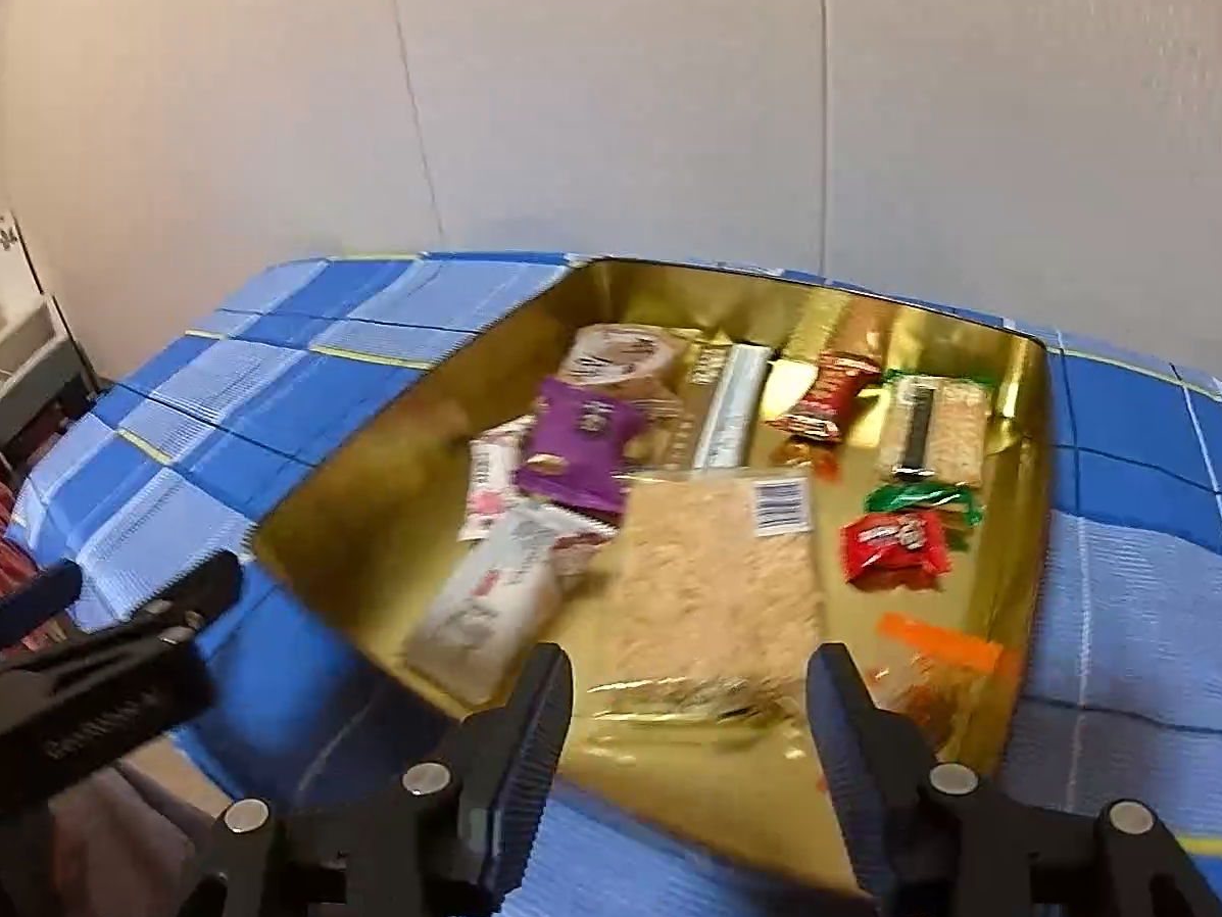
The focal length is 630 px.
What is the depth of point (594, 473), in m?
0.272
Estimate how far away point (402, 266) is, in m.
0.544
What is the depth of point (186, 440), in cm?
36.6
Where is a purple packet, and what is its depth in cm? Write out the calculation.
Location: (579, 434)
Edge pixels: (530, 433), (623, 460)
Size in pixels = √((623 − 530)² + (460 − 433)²) = 97 px
Real size ≈ 4.5 cm
Distance from the camera = focal length × real size ÷ size in pixels = 630 × 4.5 ÷ 97 = 29.2 cm
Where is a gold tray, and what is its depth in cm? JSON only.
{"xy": [363, 540], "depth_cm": 27.2}
